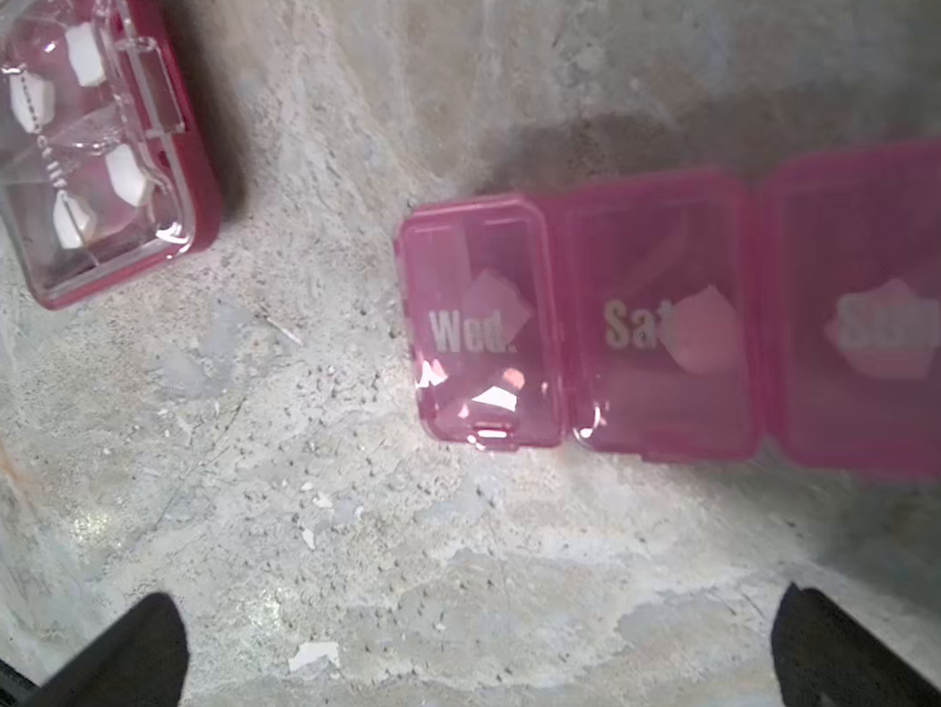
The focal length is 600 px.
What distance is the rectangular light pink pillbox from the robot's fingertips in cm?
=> 6
